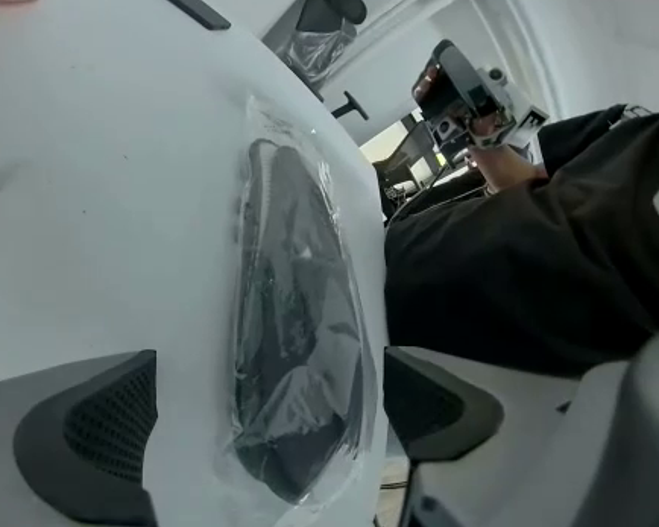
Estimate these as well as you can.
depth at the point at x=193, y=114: 14.9 centimetres.
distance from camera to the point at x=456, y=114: 27.1 centimetres.
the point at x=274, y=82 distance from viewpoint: 29.9 centimetres.
